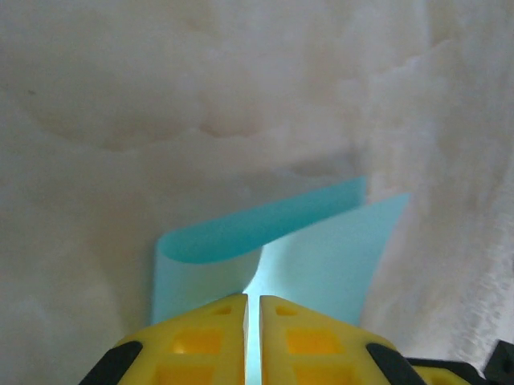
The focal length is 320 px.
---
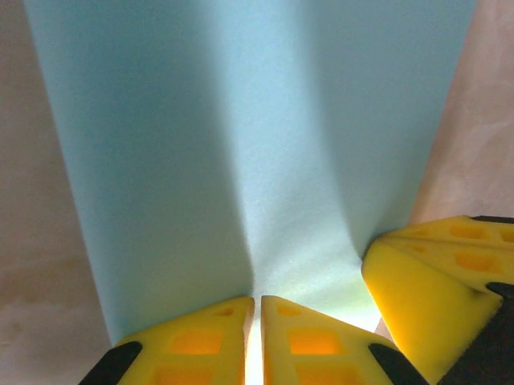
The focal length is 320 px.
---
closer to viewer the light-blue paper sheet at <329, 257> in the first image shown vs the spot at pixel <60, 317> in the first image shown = spot at pixel <60, 317> in the first image shown
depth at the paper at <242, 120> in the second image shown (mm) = 64
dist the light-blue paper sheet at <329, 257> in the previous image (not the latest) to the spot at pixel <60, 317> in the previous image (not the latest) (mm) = 96
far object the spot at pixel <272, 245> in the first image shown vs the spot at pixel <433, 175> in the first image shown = spot at pixel <433, 175> in the first image shown
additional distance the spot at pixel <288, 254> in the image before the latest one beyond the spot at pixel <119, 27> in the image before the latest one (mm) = 48
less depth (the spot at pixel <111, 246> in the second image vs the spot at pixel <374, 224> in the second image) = spot at pixel <111, 246> in the second image
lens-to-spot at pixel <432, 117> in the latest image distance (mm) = 88
